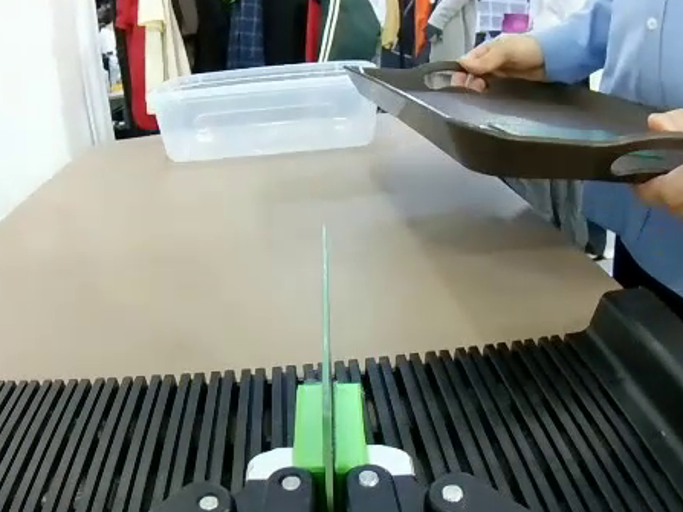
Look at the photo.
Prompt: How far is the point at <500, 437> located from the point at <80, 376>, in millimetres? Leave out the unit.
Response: 232

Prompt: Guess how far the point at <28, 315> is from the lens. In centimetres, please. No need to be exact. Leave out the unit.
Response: 36

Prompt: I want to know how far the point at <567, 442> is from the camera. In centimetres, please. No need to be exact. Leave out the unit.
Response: 22

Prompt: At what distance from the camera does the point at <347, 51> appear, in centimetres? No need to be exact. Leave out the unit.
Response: 177

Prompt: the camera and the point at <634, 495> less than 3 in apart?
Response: Nope

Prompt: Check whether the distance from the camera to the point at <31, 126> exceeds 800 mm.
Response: Yep

